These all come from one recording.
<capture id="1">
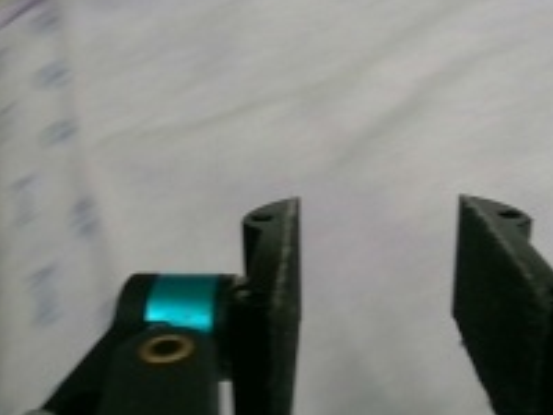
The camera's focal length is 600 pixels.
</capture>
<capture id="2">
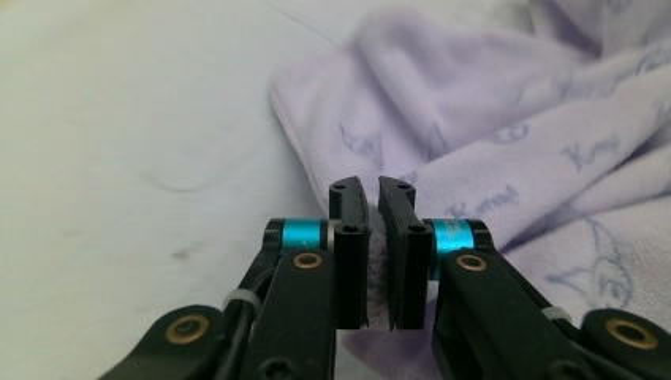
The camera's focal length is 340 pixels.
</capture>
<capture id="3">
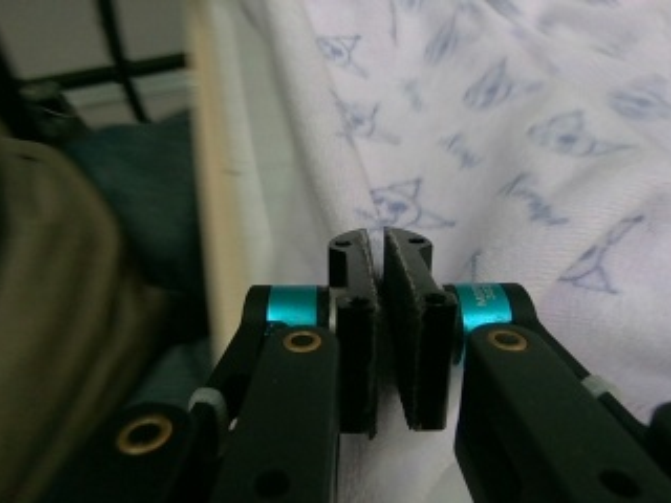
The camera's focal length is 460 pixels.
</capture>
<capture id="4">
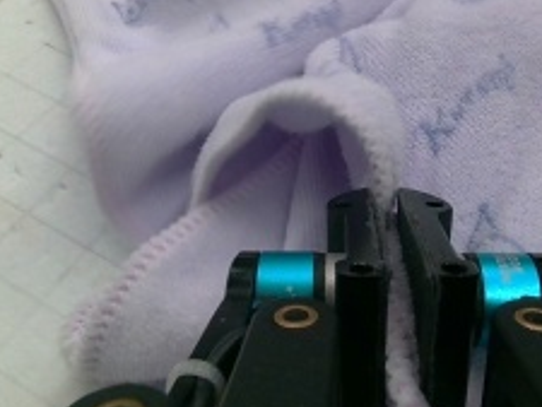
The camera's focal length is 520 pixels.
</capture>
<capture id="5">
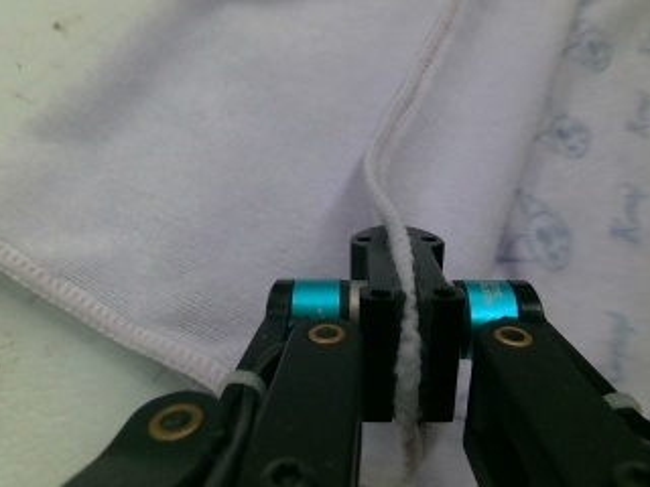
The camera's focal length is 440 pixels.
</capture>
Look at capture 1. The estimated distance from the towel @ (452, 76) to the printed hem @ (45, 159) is 174 mm.
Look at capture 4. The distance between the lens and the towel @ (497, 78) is 133 mm.
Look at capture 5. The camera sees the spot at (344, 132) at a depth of 166 mm.
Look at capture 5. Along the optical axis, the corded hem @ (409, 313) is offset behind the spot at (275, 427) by 33 mm.
